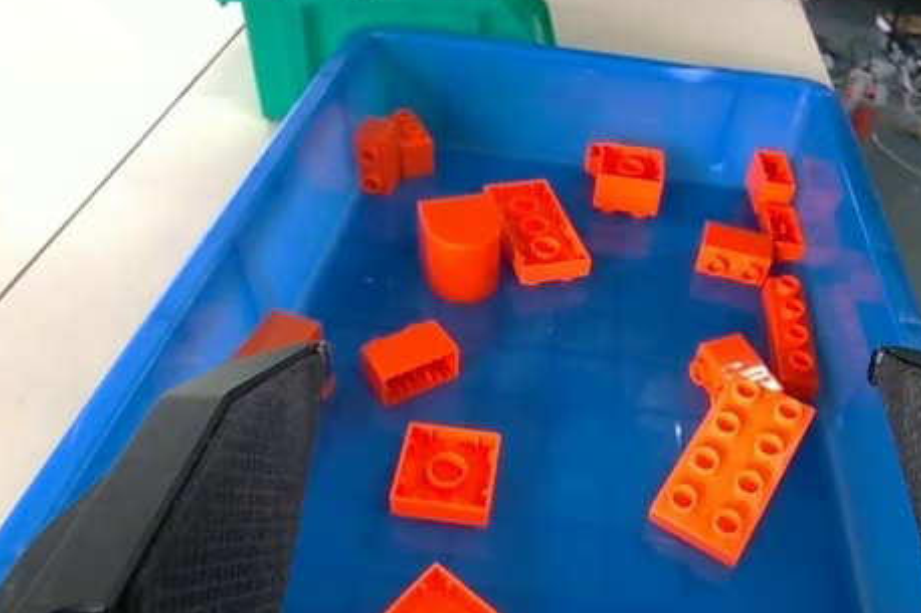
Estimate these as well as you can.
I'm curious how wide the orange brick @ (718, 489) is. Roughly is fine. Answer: Roughly 0.03 metres.
